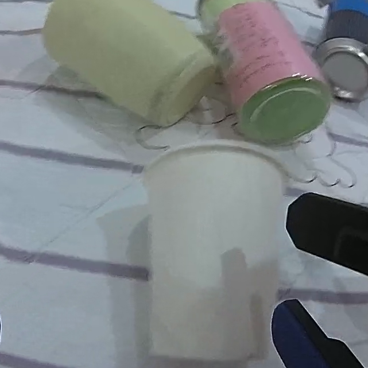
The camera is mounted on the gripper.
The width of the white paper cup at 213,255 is 5.7 cm.
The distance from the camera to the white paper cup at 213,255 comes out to 13.5 cm.
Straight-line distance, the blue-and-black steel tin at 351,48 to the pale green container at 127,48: 18.1 cm.
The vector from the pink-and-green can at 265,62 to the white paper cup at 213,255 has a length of 13.1 cm.
